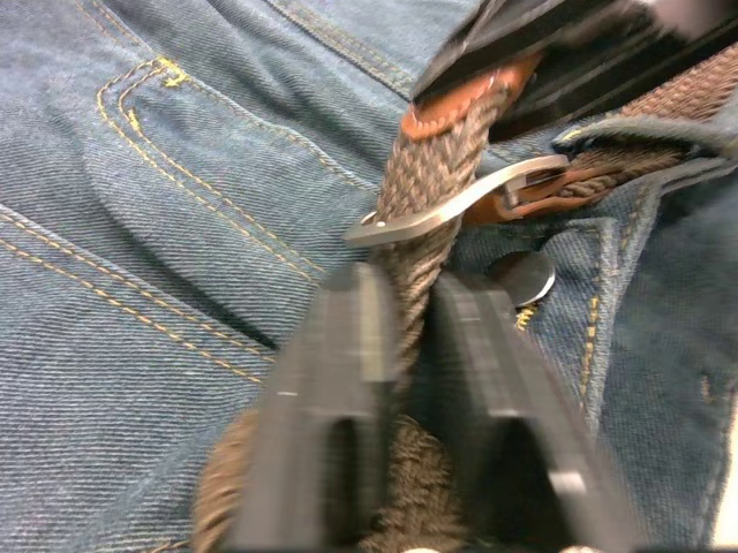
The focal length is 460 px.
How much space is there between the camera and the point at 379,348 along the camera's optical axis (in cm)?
6.5

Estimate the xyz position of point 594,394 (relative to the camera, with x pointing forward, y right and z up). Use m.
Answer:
(0.084, 0.043, -0.022)

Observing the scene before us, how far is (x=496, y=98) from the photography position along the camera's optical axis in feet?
0.272

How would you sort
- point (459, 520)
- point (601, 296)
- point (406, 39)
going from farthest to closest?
point (406, 39) → point (601, 296) → point (459, 520)

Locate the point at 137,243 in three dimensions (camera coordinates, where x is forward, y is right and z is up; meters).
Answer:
(0.116, -0.058, 0.008)

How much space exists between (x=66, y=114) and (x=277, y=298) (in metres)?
0.097

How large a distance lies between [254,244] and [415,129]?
2.04 inches

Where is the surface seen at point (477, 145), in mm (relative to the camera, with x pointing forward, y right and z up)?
(83, 21, 24)

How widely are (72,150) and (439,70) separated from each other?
0.358ft

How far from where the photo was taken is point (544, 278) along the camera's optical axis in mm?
99

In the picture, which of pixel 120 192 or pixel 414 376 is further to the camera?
pixel 120 192

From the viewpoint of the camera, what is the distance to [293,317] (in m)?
0.105

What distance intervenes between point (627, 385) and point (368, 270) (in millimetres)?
62

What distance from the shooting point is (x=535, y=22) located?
0.275 feet

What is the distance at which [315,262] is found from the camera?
4.63 inches

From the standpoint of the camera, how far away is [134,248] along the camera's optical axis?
0.115 metres

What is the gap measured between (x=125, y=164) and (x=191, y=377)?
2.73 inches

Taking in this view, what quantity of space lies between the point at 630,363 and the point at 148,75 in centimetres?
17.4

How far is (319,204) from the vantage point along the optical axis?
132mm

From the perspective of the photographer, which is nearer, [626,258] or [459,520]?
[459,520]

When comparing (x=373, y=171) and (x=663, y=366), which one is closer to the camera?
(x=663, y=366)

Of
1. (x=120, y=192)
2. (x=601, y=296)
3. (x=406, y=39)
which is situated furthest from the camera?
(x=406, y=39)

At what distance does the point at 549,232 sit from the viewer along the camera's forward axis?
10.3 centimetres
